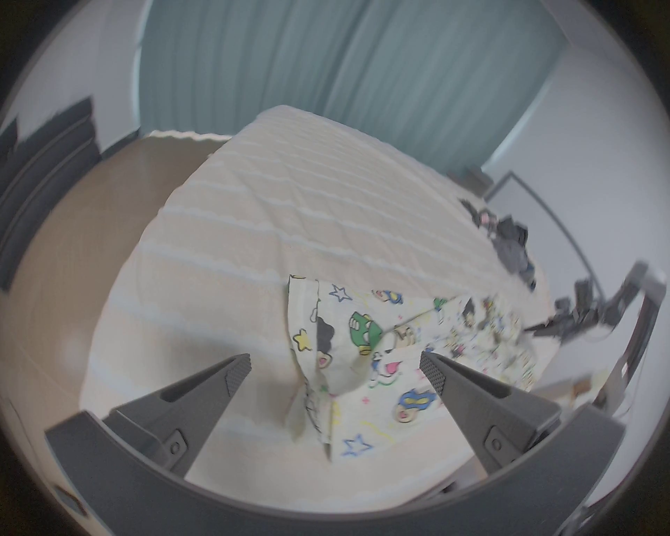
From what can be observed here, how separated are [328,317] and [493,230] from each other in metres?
1.011

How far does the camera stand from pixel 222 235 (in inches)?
8.46

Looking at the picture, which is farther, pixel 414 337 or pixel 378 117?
pixel 378 117

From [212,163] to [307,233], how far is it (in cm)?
27.6

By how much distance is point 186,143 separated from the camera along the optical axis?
1022 mm

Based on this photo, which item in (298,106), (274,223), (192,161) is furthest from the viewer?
(298,106)

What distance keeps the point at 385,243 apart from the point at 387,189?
263 mm

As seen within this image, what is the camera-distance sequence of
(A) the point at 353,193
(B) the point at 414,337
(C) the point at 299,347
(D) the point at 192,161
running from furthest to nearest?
1. (D) the point at 192,161
2. (A) the point at 353,193
3. (B) the point at 414,337
4. (C) the point at 299,347

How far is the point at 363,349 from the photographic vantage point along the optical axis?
0.176 m

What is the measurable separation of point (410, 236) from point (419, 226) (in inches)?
3.19

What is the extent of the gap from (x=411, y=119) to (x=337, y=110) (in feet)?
1.975

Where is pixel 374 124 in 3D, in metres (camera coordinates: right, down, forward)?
(0.312, -1.127, 1.169)

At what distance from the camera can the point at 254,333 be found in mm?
165

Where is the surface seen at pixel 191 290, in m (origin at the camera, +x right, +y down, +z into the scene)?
(-0.153, 0.024, 0.161)

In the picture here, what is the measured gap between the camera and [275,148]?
1.388 feet

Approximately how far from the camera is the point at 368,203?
0.408 metres

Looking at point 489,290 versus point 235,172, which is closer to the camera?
point 235,172

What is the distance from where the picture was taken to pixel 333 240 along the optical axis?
288mm

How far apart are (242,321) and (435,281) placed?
34.2 centimetres

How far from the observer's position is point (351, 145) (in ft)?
2.204

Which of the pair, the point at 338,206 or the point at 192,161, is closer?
the point at 338,206

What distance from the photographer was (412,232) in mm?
412

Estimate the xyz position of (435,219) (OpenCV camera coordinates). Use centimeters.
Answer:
(33.5, -16.2, 54.3)
